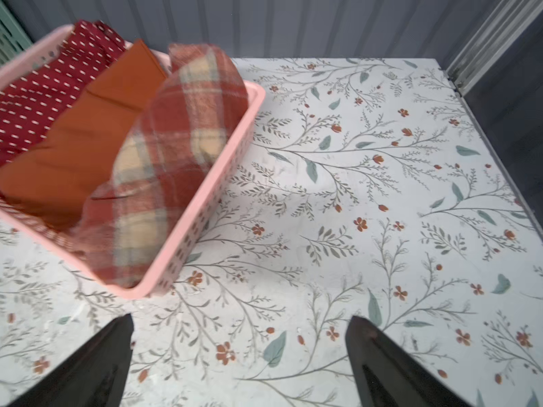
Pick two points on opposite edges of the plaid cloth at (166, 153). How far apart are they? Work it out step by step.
Real span ≈ 26.6 cm
Endpoints: (99, 278), (222, 51)
Span in pixels = √((222 - 99)² + (278 - 51)²) = 258 px
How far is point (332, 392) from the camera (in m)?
0.217
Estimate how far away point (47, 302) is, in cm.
26.0
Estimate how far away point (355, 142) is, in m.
0.367
